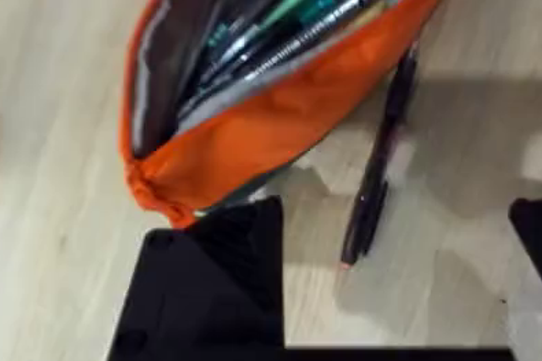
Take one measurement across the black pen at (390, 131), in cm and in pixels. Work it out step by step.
Physical size ≈ 13.9 cm
Opposite edges: (351, 266), (416, 42)
Size in the image = √((416 - 351)² + (266 - 42)²) = 233 px
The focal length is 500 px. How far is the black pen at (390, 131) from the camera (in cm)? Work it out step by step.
Depth = focal length · physical size / size in the image = 500 · 13.9 / 233 = 29.8 cm
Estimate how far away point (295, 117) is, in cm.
24.8
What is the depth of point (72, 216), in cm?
35.0
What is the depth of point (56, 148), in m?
0.353
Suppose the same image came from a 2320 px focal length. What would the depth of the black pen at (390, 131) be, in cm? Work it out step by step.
Depth = focal length · physical size / size in the image = 2320 · 13.9 / 233 = 138.4 cm
